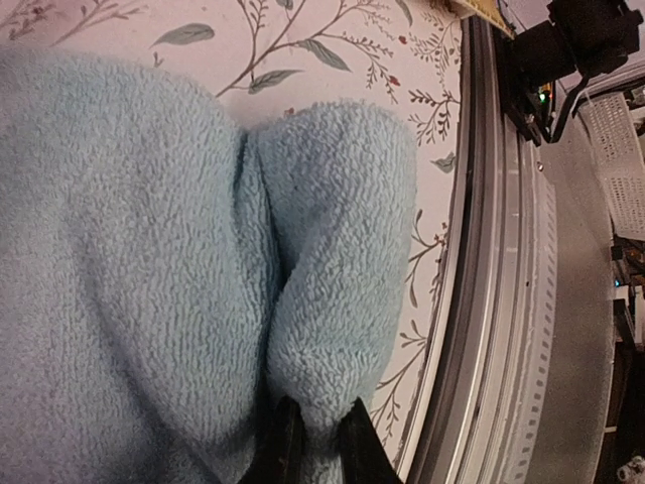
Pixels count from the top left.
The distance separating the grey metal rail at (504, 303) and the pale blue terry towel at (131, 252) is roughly 21 cm.
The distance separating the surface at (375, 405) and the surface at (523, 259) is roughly 17 cm.
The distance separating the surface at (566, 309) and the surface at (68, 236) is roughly 38 cm.
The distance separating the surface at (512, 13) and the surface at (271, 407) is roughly 61 cm.
